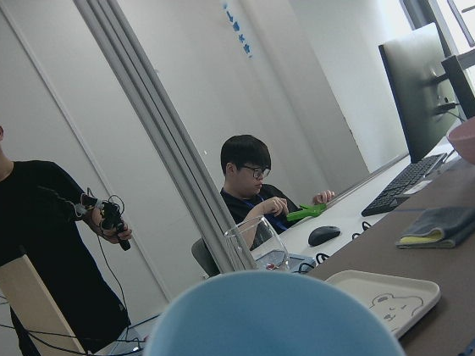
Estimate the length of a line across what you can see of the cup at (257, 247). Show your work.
Physical size: about 7.3 cm
Opposite edges: (230, 257), (280, 240)
Apparent size = sqrt((280 - 230)^2 + (257 - 240)^2) = 53 px
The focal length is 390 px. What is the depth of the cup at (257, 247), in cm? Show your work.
Distance from the camera = focal length * physical size / apparent size = 390 * 7.3 / 53 = 53.7 cm
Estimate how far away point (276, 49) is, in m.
2.551
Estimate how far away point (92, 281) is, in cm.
160.9
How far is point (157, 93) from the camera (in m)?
0.690
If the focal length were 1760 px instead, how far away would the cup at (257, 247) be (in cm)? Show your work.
Distance from the camera = focal length * physical size / apparent size = 1760 * 7.3 / 53 = 242.4 cm
